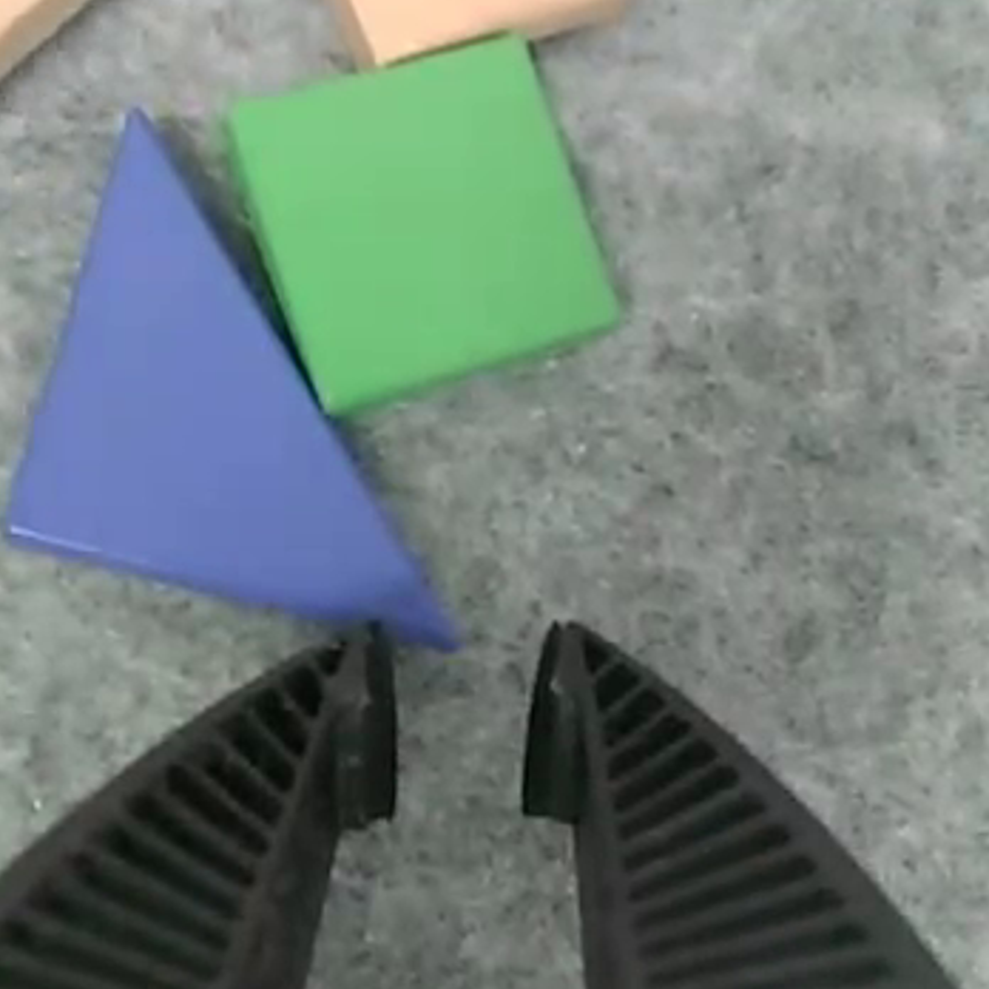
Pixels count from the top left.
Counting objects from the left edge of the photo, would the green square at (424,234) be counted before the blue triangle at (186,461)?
No.
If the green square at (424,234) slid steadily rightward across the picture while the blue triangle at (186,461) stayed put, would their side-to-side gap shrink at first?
No.
